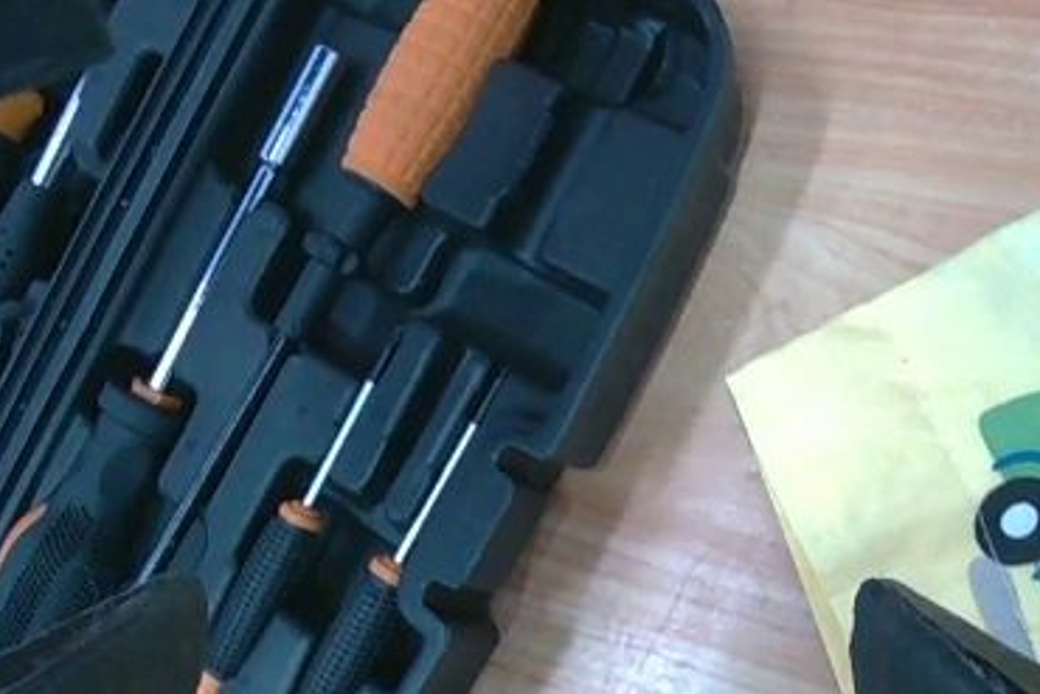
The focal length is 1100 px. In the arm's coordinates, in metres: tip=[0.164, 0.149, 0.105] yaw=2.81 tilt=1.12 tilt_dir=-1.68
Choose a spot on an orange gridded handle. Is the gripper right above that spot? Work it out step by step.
Orange gridded handle: at (476, 9)
Going straight down, the gripper lands at: (727, 637)
Error right in the picture ≈ -0.049 m
Error up in the picture ≈ 0.147 m
Picture right, in the arm's axes = (cos(yaw), sin(yaw)) = (cos(2.81), sin(2.81)) = (-0.946, 0.326)
Picture up, in the arm's axes = (-sin(yaw), cos(yaw)) = (-0.326, -0.946)
Move = error right * picture right + error up * picture up = -0.049 * (-0.946, 0.326) + 0.147 * (-0.326, -0.946) = (-0.002, -0.155) m
Goal = tip + move = (0.164, 0.149) + (-0.002, -0.155) = (0.162, -0.006) m
Distance to move = sqrt((-0.002)^2 + (-0.155)^2) = 0.155 m
Lined up (within 0.02 m)? 0.155 >= 0.02, so no
